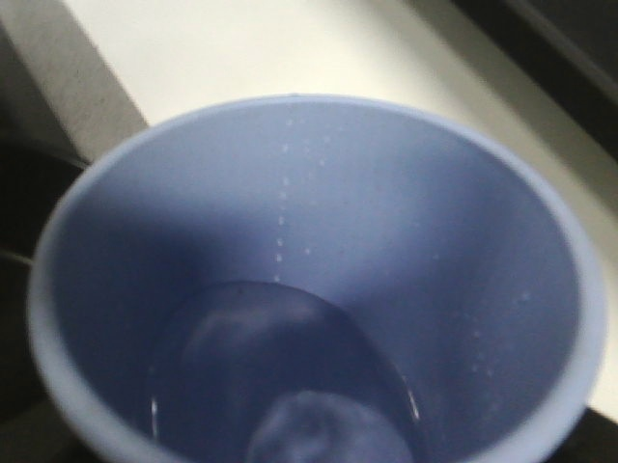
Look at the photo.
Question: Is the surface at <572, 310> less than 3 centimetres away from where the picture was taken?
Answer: no

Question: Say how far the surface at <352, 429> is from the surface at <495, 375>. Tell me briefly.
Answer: About 4.8 centimetres, straight-line.

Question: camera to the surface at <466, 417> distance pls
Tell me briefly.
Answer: About 9.9 centimetres.

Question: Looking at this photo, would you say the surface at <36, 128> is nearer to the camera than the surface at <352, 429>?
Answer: no

